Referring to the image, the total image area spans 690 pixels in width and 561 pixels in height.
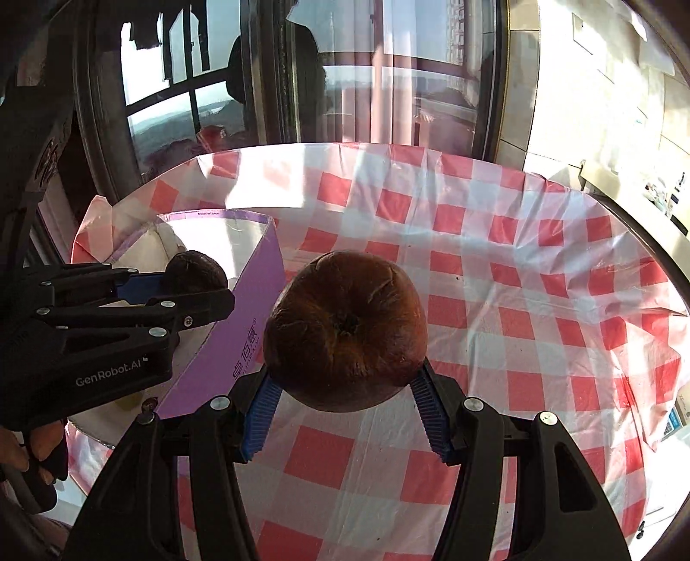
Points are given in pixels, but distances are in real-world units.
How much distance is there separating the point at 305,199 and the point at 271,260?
21.6 cm

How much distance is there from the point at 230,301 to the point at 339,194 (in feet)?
1.210

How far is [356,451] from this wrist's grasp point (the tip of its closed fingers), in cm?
15.7

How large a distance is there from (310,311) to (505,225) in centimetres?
47.7

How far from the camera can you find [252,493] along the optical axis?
187mm

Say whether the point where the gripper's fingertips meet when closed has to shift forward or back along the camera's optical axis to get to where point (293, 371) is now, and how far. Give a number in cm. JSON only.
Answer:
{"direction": "back", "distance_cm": 4.4}

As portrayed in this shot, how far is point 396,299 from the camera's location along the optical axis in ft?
0.298

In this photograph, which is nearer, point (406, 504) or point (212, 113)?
point (406, 504)

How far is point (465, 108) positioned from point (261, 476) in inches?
32.70

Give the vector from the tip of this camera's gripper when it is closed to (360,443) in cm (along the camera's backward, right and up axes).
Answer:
(-10.1, 1.3, -11.9)

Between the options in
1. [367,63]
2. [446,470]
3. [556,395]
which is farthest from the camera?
[367,63]

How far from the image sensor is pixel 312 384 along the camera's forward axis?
8.3cm

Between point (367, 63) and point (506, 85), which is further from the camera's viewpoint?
point (367, 63)

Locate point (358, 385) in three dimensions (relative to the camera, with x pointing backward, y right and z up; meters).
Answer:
(-0.082, 0.004, -0.032)

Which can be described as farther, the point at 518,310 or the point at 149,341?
the point at 518,310

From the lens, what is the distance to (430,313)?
1.155 ft

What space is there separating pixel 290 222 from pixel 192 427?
45.5 cm

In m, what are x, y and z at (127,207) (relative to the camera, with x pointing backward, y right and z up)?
(-0.304, -0.349, 0.126)

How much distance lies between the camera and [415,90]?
530 millimetres

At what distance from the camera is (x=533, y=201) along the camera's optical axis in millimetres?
386

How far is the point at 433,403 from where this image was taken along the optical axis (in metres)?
0.078

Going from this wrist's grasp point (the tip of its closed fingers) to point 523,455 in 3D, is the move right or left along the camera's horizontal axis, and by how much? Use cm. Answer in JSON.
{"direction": "right", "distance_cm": 5.3}

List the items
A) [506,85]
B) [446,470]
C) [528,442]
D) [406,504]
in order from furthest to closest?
[506,85]
[446,470]
[406,504]
[528,442]

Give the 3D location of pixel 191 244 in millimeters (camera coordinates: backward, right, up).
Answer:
(-382, -256, 70)

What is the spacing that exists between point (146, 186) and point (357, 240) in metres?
0.399

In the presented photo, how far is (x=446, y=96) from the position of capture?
0.522 meters

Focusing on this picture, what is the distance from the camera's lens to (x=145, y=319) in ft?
0.268
